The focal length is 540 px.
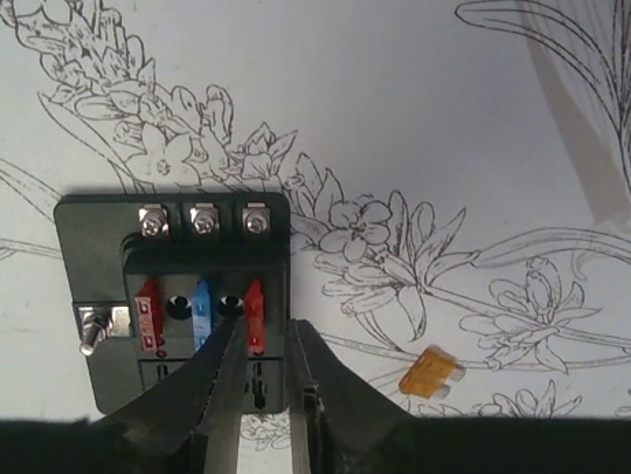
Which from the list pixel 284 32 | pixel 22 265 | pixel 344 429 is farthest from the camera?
pixel 22 265

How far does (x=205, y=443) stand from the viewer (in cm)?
6.5

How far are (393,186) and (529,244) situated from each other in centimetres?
5.0

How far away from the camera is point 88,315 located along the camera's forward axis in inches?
6.66

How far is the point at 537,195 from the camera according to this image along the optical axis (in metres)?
0.169

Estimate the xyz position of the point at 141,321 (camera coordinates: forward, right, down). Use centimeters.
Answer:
(14.9, -5.0, 2.4)

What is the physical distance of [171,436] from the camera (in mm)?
67

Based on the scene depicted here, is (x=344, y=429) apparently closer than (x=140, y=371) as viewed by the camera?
Yes

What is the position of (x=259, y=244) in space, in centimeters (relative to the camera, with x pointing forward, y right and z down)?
(15.9, -1.7, 0.2)

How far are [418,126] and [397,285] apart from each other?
0.173ft

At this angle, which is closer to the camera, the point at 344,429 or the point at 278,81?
the point at 344,429

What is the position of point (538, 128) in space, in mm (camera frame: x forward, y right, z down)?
(160, 63, -31)

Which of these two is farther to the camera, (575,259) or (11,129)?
(575,259)

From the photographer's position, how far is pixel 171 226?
0.157m

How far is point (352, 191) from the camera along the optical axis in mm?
164

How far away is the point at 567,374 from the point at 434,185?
0.313ft

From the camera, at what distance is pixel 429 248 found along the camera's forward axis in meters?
0.174

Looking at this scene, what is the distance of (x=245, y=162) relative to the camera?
157mm

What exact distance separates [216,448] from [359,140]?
10.5cm

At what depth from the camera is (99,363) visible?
178mm

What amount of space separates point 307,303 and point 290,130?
58mm

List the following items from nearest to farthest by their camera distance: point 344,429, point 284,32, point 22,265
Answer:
1. point 344,429
2. point 284,32
3. point 22,265

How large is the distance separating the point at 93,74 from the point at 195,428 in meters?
0.109
